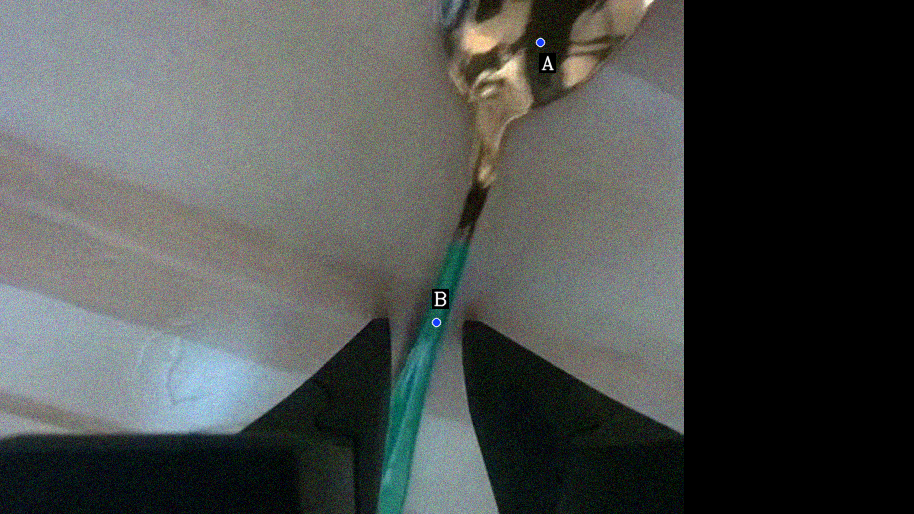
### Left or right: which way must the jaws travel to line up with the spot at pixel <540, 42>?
right

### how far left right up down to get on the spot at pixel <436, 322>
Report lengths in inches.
0.0 right, 0.3 up

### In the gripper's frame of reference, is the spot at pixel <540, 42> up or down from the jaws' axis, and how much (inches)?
2.5 up

